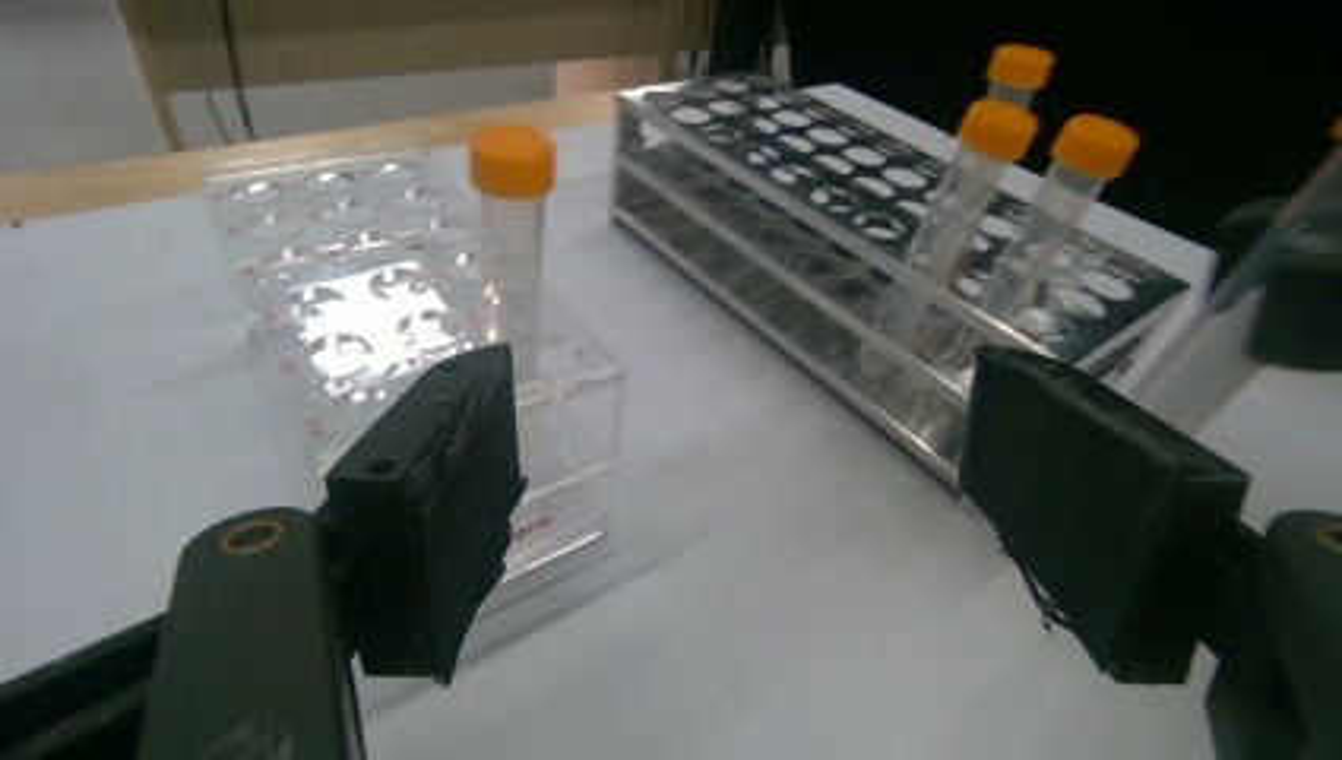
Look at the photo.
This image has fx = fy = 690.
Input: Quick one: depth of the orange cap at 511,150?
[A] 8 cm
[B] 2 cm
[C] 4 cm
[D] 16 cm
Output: D
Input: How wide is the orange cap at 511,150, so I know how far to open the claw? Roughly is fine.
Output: 2 cm
